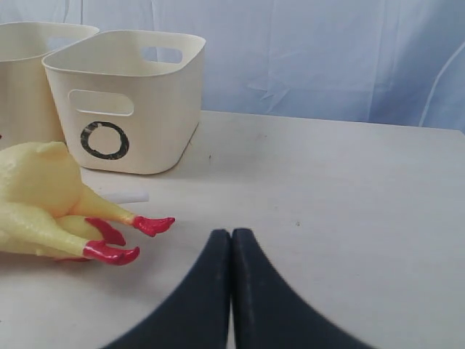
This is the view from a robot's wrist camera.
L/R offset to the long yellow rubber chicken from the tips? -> 15.7 centimeters to the left, more or less.
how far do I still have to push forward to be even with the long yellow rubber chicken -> Something like 18.6 centimeters.
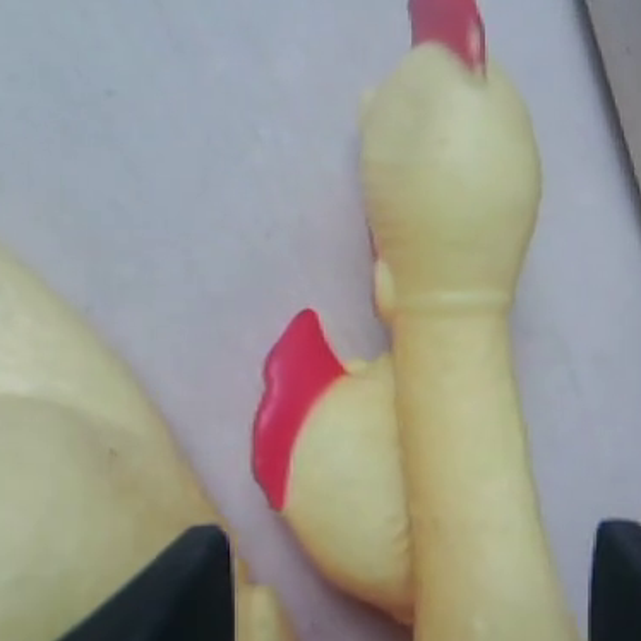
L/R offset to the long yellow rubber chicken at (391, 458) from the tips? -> 0.4 centimeters to the left, more or less.
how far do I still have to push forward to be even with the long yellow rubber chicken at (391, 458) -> Something like 6.4 centimeters.
